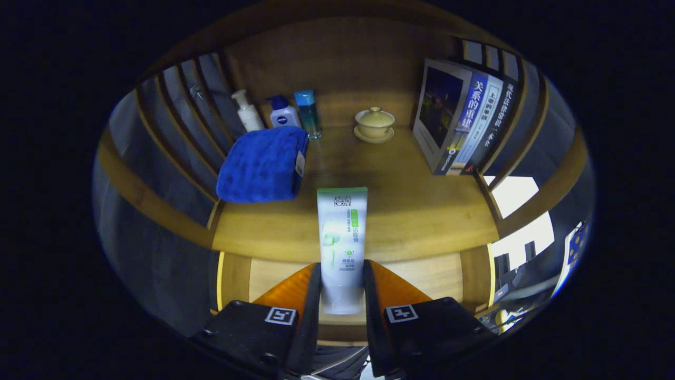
Prompt: Suppose the tube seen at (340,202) were placed in the small blue-capped bottle seen at (303,95)'s spot. Would it appear larger in the camera image than it does now?
Response: no

Prompt: Would `dist(the small blue-capped bottle seen at (303,95)) < dist(the tube)` evaluate to true, with dist measured from the camera?
Response: no

